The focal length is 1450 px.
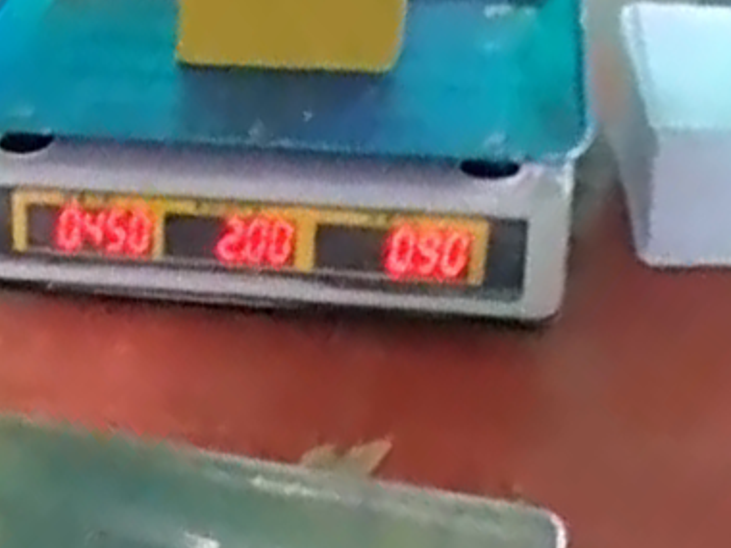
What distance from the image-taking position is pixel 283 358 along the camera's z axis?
74.1cm

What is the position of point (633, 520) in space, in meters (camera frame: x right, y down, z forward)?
(0.114, 0.106, 0.645)

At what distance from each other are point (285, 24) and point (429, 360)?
0.631 ft

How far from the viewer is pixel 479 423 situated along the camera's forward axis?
2.303 ft

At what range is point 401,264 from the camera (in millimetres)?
735

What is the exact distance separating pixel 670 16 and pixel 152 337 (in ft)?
1.194

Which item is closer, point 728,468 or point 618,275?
point 728,468

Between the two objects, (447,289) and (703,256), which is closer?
(447,289)

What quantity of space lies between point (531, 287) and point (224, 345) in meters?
0.156

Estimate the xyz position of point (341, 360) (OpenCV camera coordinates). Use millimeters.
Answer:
(-13, 44, 743)

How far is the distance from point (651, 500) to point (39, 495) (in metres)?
0.289

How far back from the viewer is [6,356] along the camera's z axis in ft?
2.413

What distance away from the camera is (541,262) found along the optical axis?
2.395 ft

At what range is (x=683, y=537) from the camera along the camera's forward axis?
25.13 inches

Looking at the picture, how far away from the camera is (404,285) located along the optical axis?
741 millimetres

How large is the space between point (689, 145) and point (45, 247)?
1.112 ft

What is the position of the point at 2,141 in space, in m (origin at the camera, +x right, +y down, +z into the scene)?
(-0.193, -0.072, 0.760)

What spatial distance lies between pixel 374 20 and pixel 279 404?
21.6 centimetres

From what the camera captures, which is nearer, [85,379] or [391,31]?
[85,379]

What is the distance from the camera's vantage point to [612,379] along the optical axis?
2.401 feet

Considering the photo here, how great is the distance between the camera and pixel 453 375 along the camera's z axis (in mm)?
736
